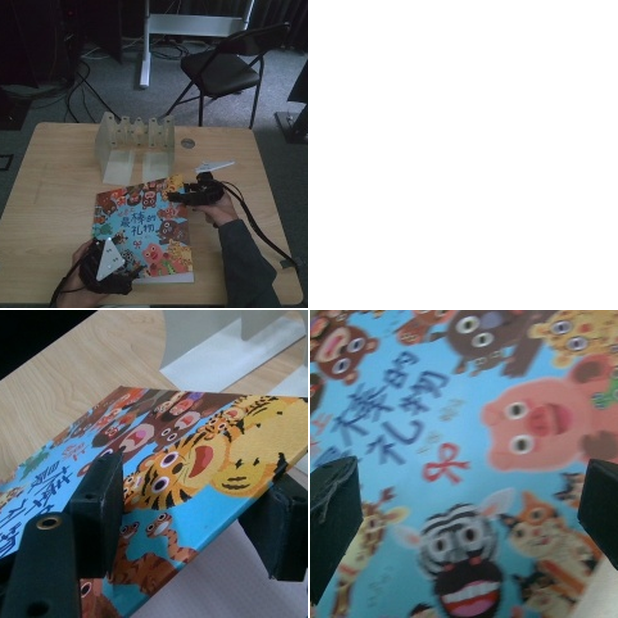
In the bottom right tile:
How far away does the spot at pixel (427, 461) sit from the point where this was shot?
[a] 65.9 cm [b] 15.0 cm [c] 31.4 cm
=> [b] 15.0 cm
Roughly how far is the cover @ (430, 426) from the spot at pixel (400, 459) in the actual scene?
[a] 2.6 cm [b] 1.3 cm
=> [a] 2.6 cm
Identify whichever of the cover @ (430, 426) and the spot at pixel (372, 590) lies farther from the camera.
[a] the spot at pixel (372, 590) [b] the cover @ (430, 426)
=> [b] the cover @ (430, 426)
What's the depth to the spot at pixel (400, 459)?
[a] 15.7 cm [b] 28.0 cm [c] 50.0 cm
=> [a] 15.7 cm
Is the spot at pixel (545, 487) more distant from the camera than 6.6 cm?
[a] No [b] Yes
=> [b] Yes
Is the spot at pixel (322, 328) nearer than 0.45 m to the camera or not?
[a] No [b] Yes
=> [b] Yes
